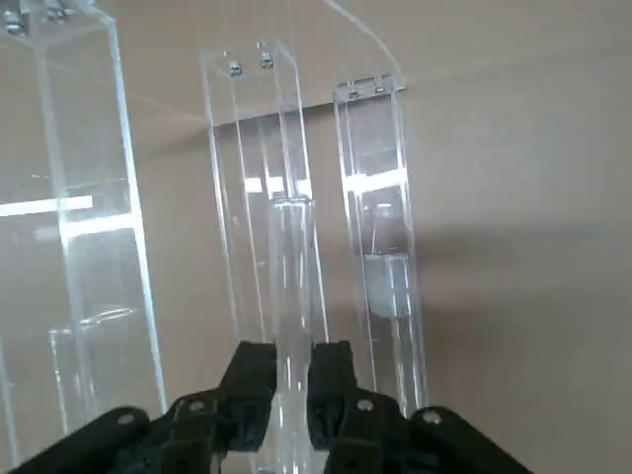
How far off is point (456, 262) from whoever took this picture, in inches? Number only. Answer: 11.1
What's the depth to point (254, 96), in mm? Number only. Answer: 314
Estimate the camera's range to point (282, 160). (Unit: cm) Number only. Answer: 31.2
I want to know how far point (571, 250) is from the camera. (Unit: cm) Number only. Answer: 26.2
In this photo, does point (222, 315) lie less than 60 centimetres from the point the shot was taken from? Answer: yes
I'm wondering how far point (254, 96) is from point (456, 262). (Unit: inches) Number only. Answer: 8.2
